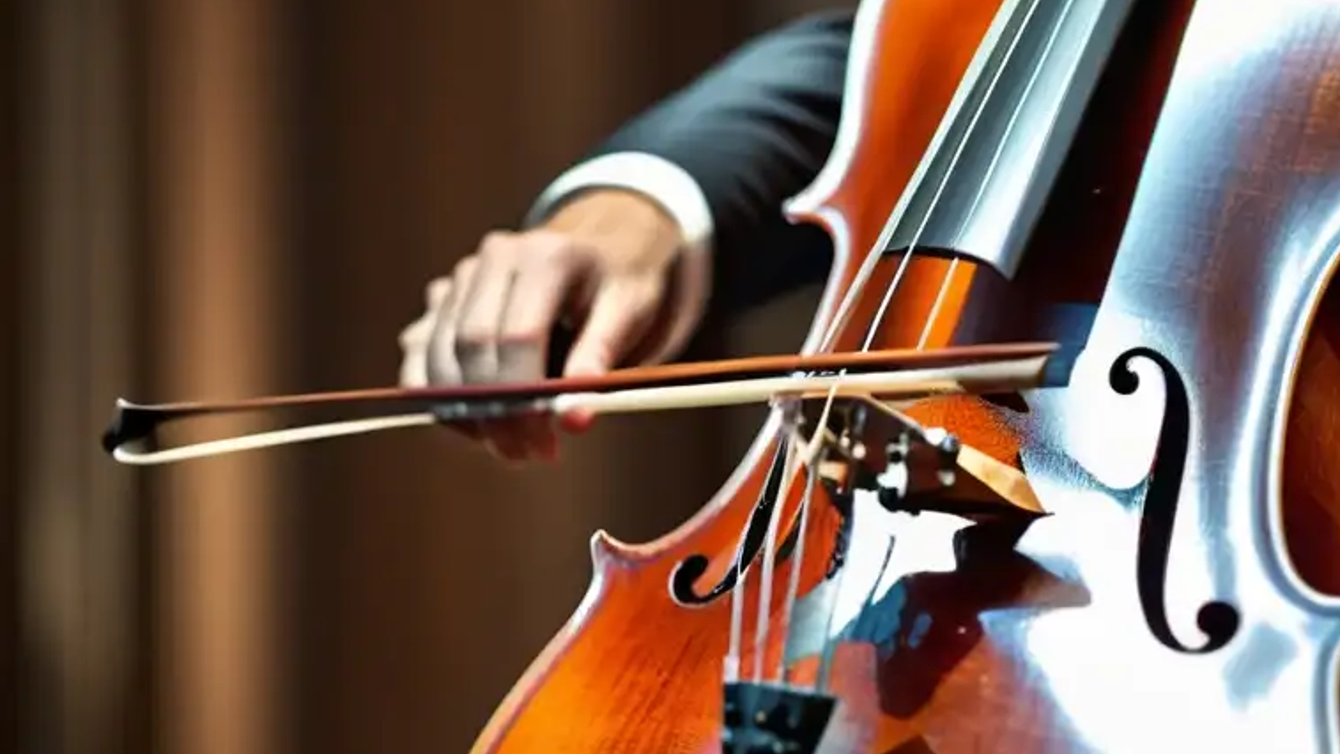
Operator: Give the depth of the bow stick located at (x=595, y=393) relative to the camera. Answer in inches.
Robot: Approximately 45.9 in
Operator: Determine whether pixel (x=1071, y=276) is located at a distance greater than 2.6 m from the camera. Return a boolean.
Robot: False
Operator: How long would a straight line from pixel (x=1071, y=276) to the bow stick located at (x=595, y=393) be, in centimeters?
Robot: Approximately 22.3 cm
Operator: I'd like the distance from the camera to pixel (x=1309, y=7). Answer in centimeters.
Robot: Approximately 129.2 cm
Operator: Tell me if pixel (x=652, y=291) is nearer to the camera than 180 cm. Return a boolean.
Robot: True
